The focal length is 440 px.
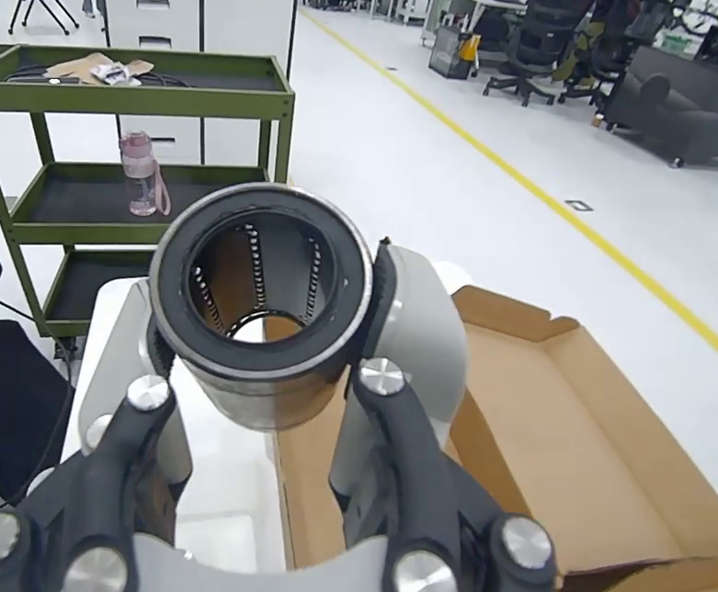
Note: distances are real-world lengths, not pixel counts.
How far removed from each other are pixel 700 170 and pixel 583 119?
2.818 ft

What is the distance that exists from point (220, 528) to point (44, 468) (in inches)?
12.51

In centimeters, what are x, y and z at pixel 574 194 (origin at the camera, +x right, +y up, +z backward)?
(106.5, 51.5, -233.8)

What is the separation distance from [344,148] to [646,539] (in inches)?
87.64

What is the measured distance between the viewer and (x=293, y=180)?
2.04m

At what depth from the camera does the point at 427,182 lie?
2215mm

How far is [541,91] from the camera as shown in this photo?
359.1cm

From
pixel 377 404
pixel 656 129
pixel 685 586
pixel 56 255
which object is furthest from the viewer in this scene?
pixel 656 129

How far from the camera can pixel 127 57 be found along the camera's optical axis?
973mm

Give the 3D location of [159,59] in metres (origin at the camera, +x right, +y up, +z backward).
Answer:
(-0.494, 0.593, -0.989)

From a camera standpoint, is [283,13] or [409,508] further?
[283,13]

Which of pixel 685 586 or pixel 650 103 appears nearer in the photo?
pixel 685 586

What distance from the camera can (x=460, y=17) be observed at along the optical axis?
3.75 meters

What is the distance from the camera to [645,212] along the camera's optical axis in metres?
2.30

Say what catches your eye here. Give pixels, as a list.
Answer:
- bearing (258,403)

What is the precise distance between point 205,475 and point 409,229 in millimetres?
1556

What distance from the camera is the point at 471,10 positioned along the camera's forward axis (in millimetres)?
3685

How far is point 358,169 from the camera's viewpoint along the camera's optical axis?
7.286ft
